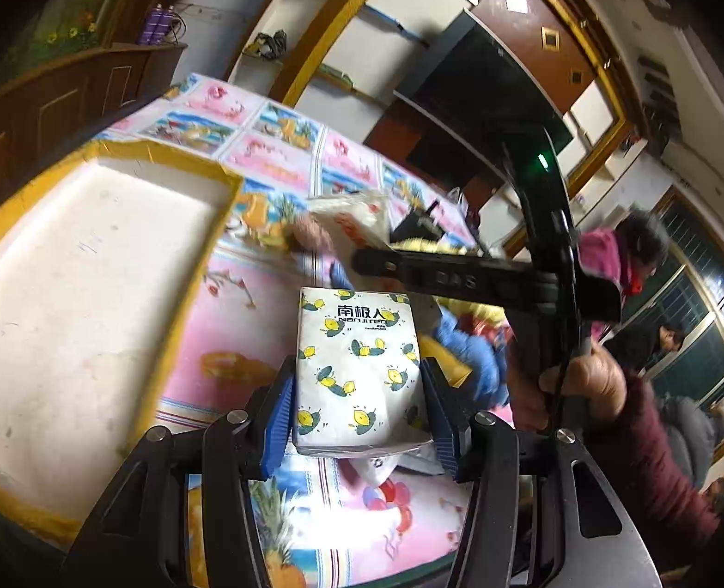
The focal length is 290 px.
How far off is the point at <268, 392> from whoever took this picture? [metres] Answer: 0.091 meters
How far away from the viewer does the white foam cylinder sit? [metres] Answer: I don't see any white foam cylinder in this image.
